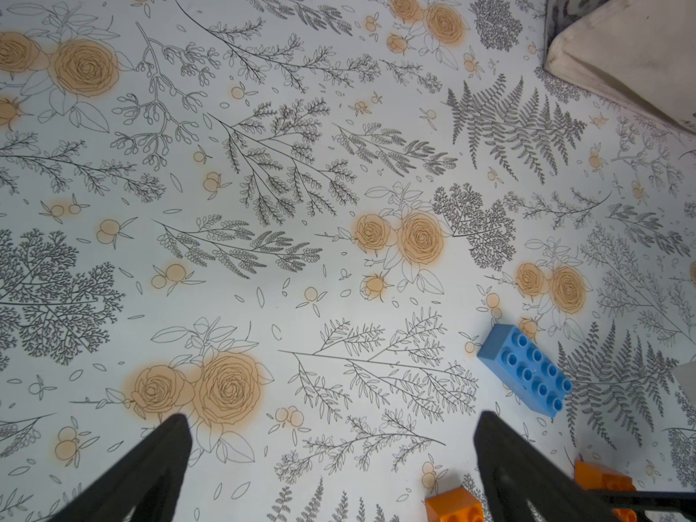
Q: Need to know if the spot at pixel x=358, y=455 is further from the camera than the spot at pixel x=589, y=106. (Y/N)
A: N
Q: Need to know if the spot at pixel x=470, y=365 is further from the camera than the spot at pixel x=71, y=492. (Y/N)
A: Y
Q: Need to know if the spot at pixel x=296, y=278 is further from the camera than the spot at pixel x=624, y=152. (Y/N)
A: N
Q: Does the spot at pixel x=323, y=428 sit beyond the 0.1 meters mark from the camera? (Y/N)
A: Y
Q: What distance is there between the spot at pixel x=323, y=428 and the spot at pixel x=296, y=278? (Unit: metres) Round it.
A: ~0.10 meters
Q: how far the spot at pixel x=589, y=106 from the spot at pixel x=470, y=365
(Unit: metres) Round it.
A: ~0.28 meters
